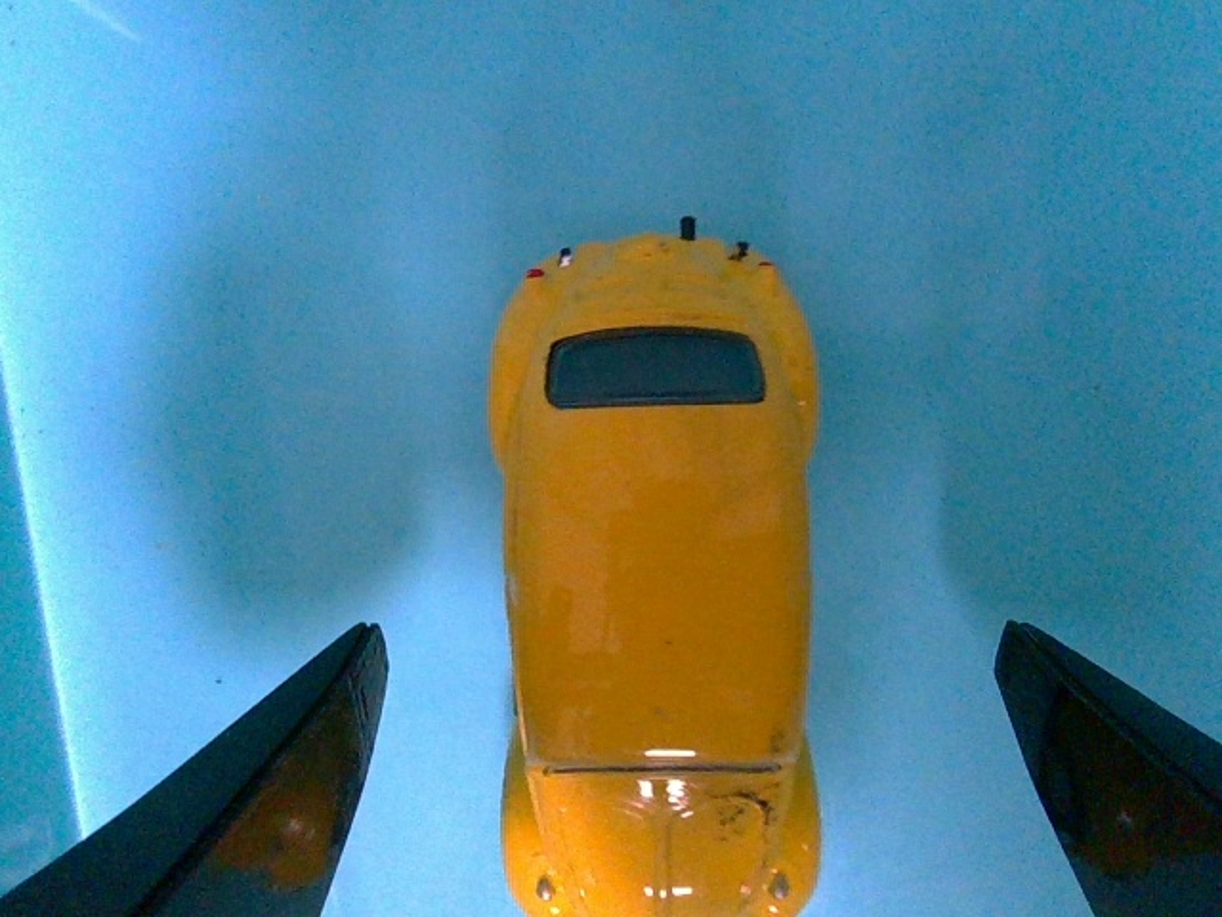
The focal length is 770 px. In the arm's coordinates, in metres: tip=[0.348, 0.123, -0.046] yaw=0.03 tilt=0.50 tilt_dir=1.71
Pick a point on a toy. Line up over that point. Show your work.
Toy: pixel (653, 572)
Spot straight below the gripper: (677, 629)
Error right in the picture ≈ -0.004 m
Error up in the picture ≈ 0.011 m
Picture right, in the arm's axes = (cos(yaw), sin(yaw)) = (cos(0.03), sin(0.03)) = (1.000, 0.030)
Picture up, in the arm's axes = (-sin(yaw), cos(yaw)) = (-0.030, 1.000)
Move = error right × picture right + error up × picture up = -0.004 × (1.000, 0.030) + 0.011 × (-0.030, 1.000) = (-0.004, 0.011) m
New position = tip + move = (0.348, 0.123) + (-0.004, 0.011) = (0.344, 0.134) m
Distance to move = √((-0.004)² + 0.011²) = 0.012 m
Lined up already (within 0.02 m)? 0.012 < 0.02, so yes
